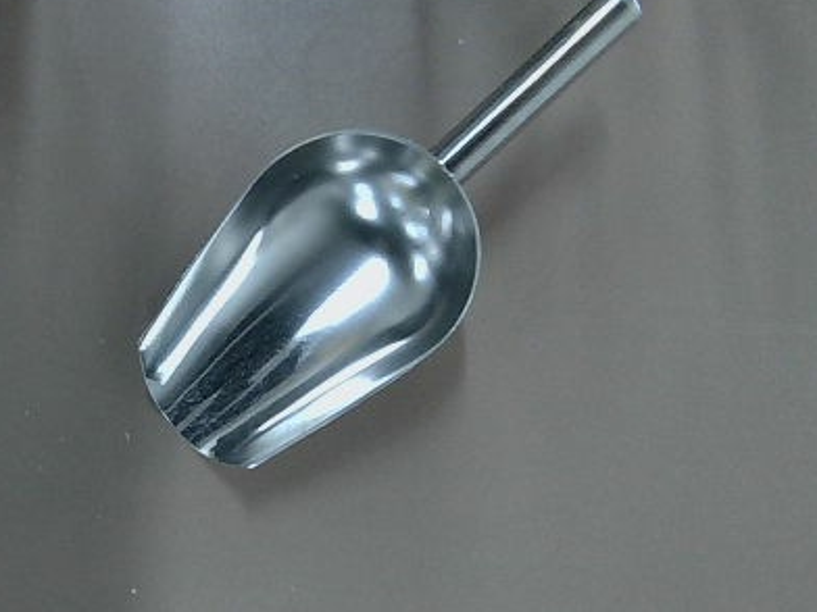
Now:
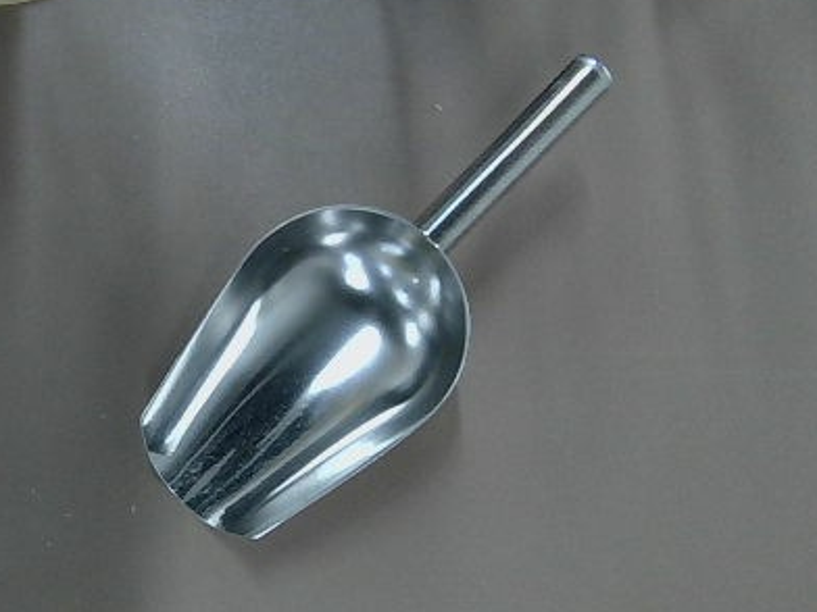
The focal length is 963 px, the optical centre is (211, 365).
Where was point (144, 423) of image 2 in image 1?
[142, 348]
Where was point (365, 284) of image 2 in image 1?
[375, 215]
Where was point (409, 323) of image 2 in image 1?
[418, 257]
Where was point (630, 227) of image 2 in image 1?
[650, 173]
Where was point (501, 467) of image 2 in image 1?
[504, 410]
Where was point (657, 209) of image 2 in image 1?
[679, 155]
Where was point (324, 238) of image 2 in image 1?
[335, 165]
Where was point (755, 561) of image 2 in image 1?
[759, 518]
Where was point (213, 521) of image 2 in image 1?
[206, 451]
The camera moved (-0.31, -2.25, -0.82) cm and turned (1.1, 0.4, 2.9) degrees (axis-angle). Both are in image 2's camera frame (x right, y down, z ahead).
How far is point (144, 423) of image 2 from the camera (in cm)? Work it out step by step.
In image 1: (142, 348)
Lens distortion: small
With the camera's turn undone = (142, 348) rotated by (-1.1, -0.4, -2.9) degrees = (135, 370)
Shift in y = 370 - 423 = -53 px
Pixels from centre = 370 - 365 = 5 px
Depth = (focal length * move down - pixels from centre * move ahead) / shift = (963 * (-2.25) - 5 * (-0.82)) / (-53) = (-2166.75 - (-4.1)) / (-53) = -2162.65 / (-53) = 40.8 cm
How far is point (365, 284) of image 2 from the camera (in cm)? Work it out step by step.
In image 1: (375, 215)
Lens distortion: small
With the camera's turn undone = (375, 215) rotated by (-1.1, -0.4, -2.9) degrees = (360, 226)
Shift in y = 226 - 284 = -58 px
Pixels from centre = 226 - 365 = -139 px
Depth = (focal length * move down - pixels from centre * move ahead) / shift = (963 * (-2.25) - (-139) * (-0.82)) / (-58) = (-2166.75 - 113.98) / (-58) = -2280.73 / (-58) = 39.3 cm
